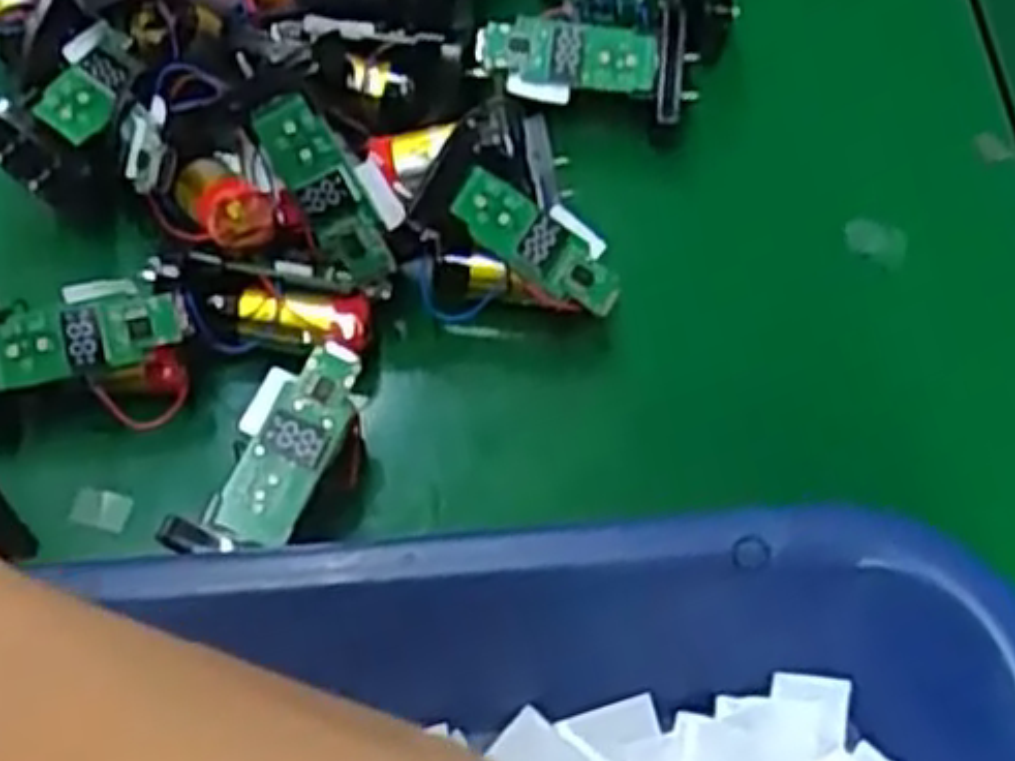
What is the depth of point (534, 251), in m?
0.296
